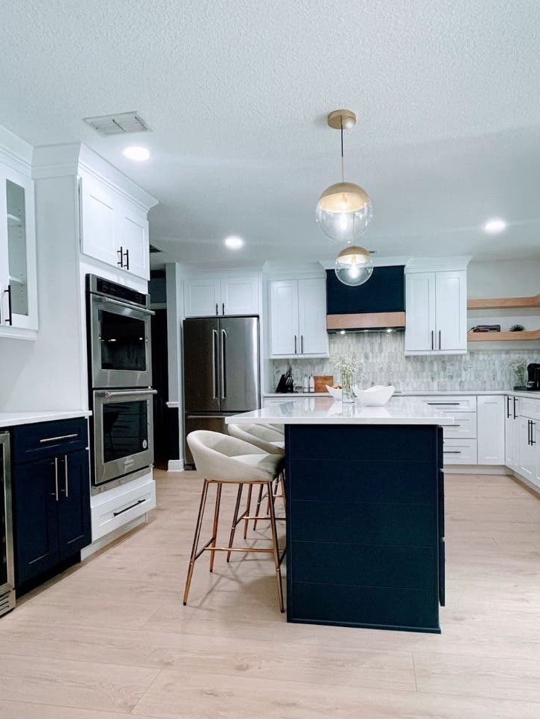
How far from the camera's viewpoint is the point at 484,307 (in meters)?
5.84

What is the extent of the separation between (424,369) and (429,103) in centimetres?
398

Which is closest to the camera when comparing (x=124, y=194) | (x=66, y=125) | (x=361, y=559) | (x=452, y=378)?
(x=361, y=559)

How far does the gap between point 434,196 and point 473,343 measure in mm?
2625

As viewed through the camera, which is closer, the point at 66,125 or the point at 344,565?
the point at 344,565

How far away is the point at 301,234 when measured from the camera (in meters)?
4.95

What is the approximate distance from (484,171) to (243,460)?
269cm

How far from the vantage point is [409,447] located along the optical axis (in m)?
2.01

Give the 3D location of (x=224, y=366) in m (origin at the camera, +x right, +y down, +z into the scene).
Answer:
(-0.53, 0.09, 5.81)

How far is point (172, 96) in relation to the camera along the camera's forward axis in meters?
2.57

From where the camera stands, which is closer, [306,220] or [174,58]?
[174,58]

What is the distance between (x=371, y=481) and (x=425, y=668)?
72 centimetres

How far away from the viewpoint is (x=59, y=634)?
212 centimetres

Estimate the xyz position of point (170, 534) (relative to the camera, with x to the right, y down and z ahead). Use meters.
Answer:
(-0.72, 1.27, 3.49)

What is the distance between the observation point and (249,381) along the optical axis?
18.8ft

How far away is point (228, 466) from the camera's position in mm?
2228

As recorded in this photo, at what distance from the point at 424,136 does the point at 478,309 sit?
3456mm

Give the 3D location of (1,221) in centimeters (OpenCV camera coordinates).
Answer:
(-153, -78, 292)

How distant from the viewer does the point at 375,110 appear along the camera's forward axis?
269cm

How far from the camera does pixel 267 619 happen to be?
2158 millimetres

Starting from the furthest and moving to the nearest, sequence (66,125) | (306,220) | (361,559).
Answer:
(306,220)
(66,125)
(361,559)

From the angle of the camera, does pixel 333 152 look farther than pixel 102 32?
Yes

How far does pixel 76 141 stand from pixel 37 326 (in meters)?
1.14
